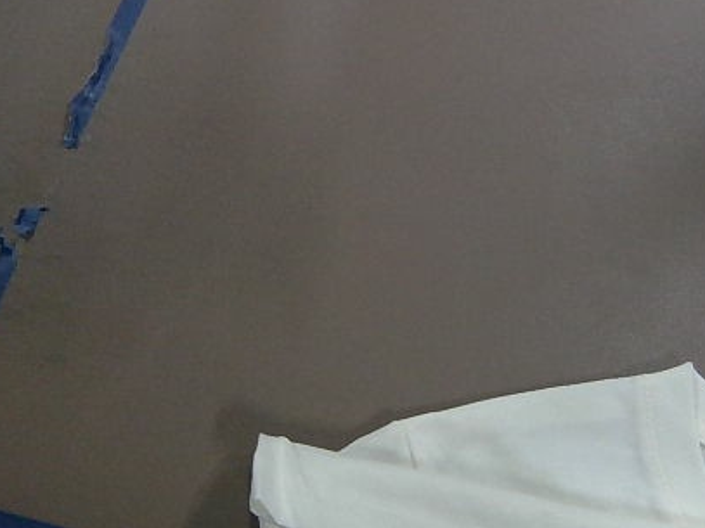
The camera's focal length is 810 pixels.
Input: Tell me how far into the scene the spot at (x=570, y=40) sits, measured from the camera.
Output: I'd say 39.4 cm.
Input: How far does the camera sit from the spot at (x=409, y=336)?
Output: I'd say 33.5 cm.
Input: How far does the camera sit from the spot at (x=276, y=21)?
Output: I'd say 37.5 cm.
Input: Find the distance between the spot at (x=366, y=103) and the camera.
Output: I'd estimate 36.7 cm.
